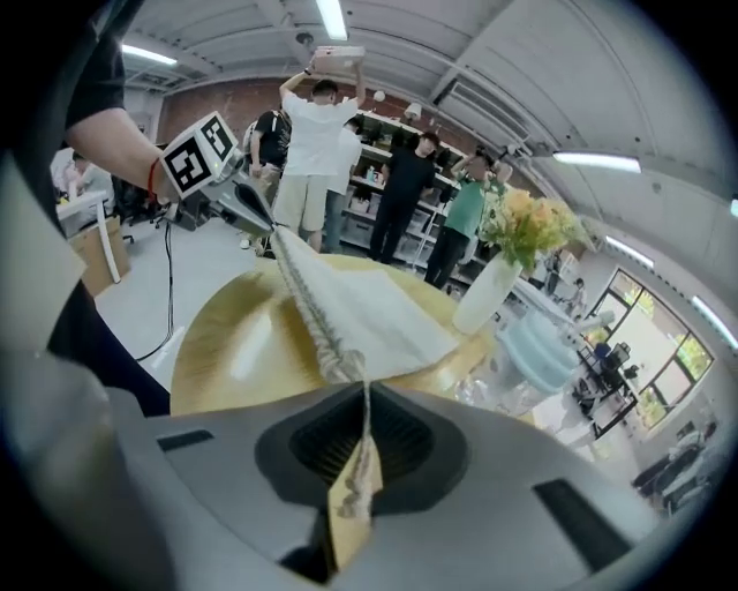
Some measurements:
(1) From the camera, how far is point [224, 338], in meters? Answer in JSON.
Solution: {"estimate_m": 0.2}
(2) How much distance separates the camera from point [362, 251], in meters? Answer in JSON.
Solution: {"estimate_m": 2.7}
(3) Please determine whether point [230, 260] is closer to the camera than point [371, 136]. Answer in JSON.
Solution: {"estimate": true}
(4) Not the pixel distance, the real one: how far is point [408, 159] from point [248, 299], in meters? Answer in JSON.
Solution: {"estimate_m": 2.2}
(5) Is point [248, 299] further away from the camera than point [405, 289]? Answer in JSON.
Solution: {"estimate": false}
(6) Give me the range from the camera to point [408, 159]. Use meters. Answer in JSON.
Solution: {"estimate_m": 1.7}
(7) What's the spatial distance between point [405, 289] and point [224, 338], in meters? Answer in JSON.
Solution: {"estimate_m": 0.4}
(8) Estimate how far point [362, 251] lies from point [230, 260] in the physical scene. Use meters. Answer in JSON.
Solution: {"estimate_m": 1.8}
